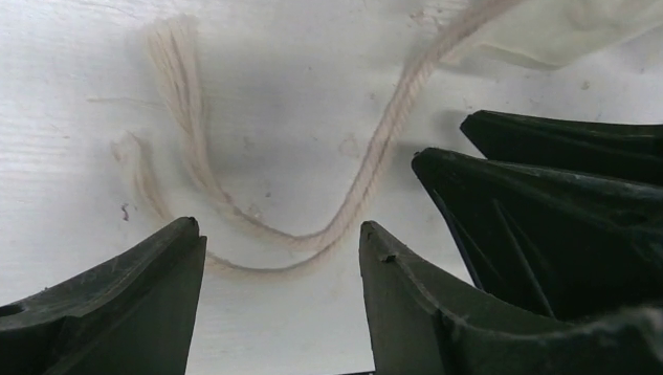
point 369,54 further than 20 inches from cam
No
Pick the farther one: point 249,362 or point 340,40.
Point 249,362
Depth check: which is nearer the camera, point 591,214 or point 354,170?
Point 591,214
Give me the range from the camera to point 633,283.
5.8 inches
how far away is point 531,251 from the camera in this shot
6.8 inches
